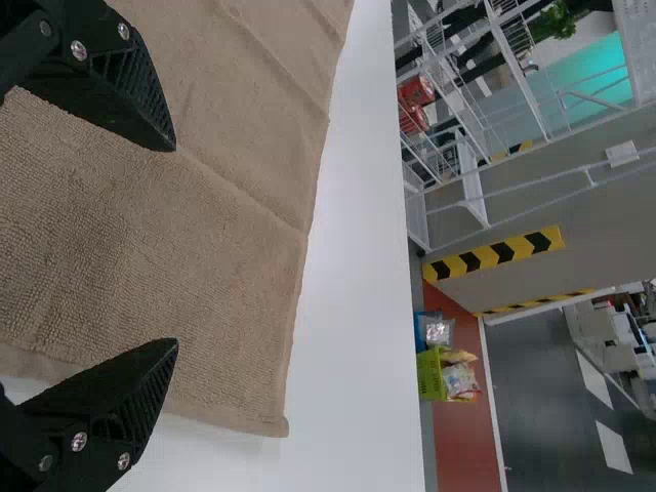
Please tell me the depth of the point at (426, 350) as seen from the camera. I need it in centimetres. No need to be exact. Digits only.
212
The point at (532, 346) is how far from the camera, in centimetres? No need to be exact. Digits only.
401
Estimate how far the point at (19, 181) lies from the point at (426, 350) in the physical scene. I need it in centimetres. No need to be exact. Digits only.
210
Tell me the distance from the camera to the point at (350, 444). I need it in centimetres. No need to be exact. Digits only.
37
